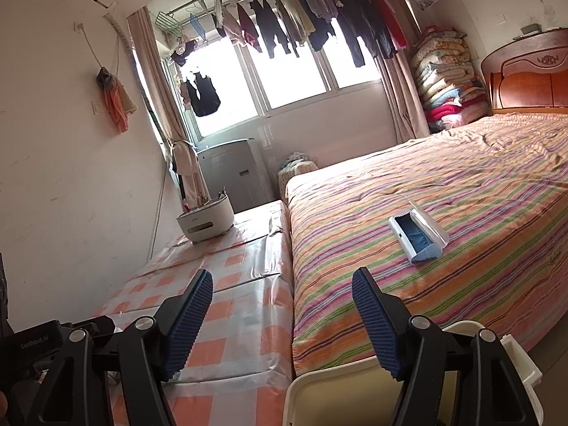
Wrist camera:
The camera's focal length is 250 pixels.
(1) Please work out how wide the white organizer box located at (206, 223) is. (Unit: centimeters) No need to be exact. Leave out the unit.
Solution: 12
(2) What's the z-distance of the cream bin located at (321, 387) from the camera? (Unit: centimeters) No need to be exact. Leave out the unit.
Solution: 21
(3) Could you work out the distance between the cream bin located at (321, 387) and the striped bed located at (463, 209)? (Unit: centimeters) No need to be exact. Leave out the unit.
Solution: 42
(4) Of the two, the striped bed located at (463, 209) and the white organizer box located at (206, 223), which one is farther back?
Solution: white organizer box
